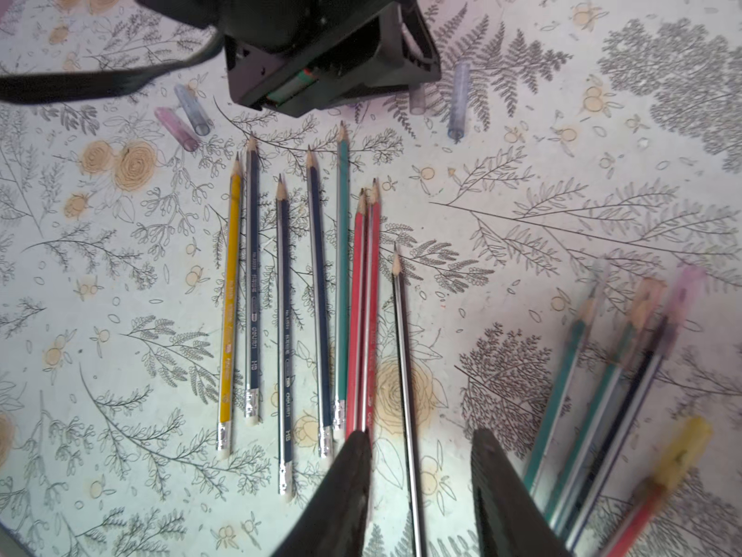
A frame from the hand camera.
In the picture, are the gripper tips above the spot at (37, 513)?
Yes.
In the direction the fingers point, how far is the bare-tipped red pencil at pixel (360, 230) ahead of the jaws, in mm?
121 millimeters in the pointing direction.
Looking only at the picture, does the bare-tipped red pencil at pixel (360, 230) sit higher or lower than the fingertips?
The bare-tipped red pencil at pixel (360, 230) is higher in the picture.
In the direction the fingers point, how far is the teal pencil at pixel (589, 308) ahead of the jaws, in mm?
78 millimeters in the pointing direction.
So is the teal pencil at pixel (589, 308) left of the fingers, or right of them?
Pretty sure it's right.
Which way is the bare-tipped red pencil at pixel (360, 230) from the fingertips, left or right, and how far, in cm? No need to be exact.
Probably 4 centimeters to the left.
